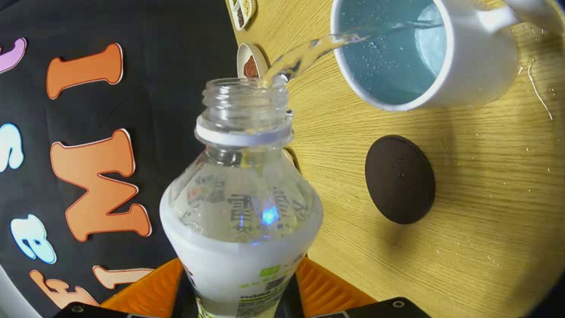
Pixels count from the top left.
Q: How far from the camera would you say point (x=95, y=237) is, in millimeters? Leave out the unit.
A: 617
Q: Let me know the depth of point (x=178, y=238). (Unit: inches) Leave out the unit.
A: 3.0
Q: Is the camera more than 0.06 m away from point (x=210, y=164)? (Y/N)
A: Y
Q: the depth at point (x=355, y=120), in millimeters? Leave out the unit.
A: 342
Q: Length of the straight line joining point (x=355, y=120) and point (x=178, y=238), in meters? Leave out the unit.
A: 0.313
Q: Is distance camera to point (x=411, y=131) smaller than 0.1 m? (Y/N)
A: N
